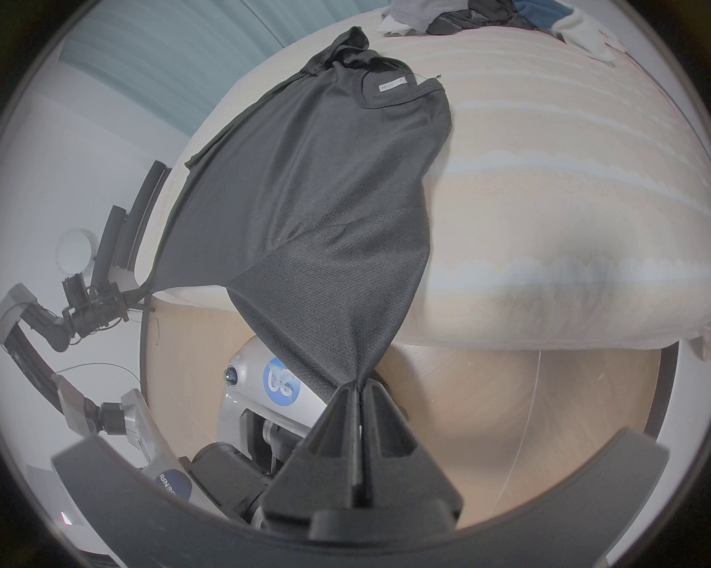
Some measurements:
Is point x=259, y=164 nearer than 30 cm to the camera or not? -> yes
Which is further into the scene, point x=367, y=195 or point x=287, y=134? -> point x=287, y=134
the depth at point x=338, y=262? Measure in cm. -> approximately 12.2 cm
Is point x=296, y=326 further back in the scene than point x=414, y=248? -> yes
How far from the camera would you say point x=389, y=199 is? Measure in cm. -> approximately 11.7 cm
